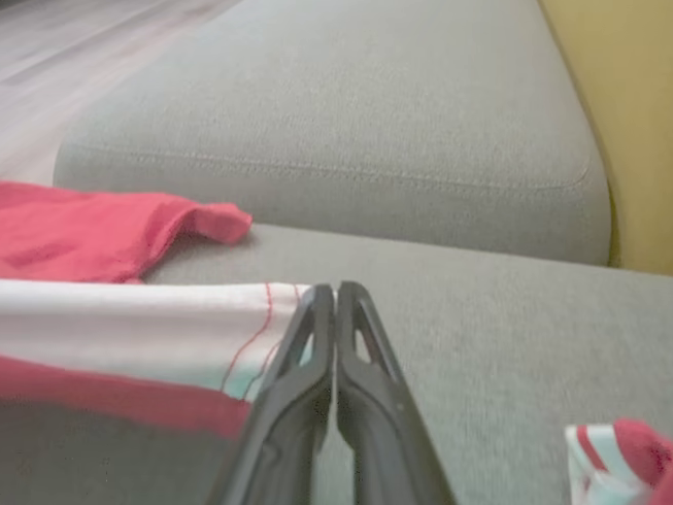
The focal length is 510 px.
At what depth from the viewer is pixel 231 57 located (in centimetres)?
59.1

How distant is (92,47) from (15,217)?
1.93 meters

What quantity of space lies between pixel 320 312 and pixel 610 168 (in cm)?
49.0

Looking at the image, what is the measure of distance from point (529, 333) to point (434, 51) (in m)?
0.46

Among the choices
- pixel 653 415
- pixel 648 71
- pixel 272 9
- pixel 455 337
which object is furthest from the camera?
pixel 272 9

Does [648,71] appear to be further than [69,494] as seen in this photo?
Yes

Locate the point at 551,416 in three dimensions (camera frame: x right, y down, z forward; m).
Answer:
(0.082, 0.062, 0.192)

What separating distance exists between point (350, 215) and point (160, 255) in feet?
0.69

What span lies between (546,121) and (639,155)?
0.09 meters

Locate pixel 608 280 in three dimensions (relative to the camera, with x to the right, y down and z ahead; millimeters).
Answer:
(151, 16, 282)

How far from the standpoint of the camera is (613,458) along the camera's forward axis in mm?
143

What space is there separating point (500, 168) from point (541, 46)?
1.126 feet

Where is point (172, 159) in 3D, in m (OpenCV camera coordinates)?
(-0.155, -0.088, 0.478)

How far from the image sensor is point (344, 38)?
631 millimetres

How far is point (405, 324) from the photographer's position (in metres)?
0.24

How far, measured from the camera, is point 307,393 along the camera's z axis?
7.7cm

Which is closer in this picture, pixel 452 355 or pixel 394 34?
pixel 452 355

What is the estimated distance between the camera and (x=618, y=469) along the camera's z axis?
141 mm

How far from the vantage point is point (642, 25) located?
47.5 cm

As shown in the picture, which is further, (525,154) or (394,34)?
(394,34)

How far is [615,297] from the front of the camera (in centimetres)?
26.3

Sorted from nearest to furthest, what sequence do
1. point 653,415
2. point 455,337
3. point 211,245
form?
point 653,415
point 455,337
point 211,245

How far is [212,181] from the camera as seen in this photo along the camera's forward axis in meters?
0.47
